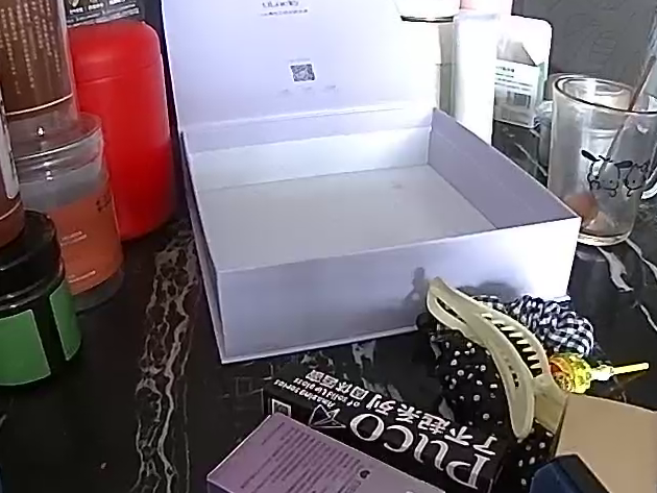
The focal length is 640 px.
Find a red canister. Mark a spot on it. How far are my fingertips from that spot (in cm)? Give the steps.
Where the fingertips would meet: pixel (256, 435), depth ≈ 13.1 cm
Red canister: pixel (118, 54), depth ≈ 41.0 cm
Ahead = object depth - fingertip depth = 41.0 - 13.1 = 27.9 cm
Right of the fingertips ≈ -9.4 cm
Down from the fingertips ≈ -18.0 cm
Total distance = √(ahead² + right² + down²) = √(27.9² + (-9.4)² + (-18.0)²) = 34.5 cm
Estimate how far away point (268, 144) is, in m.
0.524
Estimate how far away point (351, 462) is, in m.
0.264
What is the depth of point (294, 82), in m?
0.530
